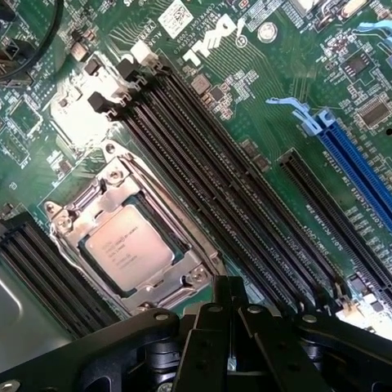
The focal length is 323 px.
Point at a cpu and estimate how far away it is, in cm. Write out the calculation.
Position in the image: (127, 248)
Edge pixels: (105, 221), (151, 276)
Size in pixels = sqrt((151 - 105)**2 + (276 - 221)**2) = 72 px
Physical size ~ 4.0 cm
Depth = focal length * physical size / size in pixels = 323 * 4.0 / 72 = 17.9 cm
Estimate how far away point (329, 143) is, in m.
0.134
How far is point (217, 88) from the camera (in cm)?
14.9
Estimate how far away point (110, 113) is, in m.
0.149
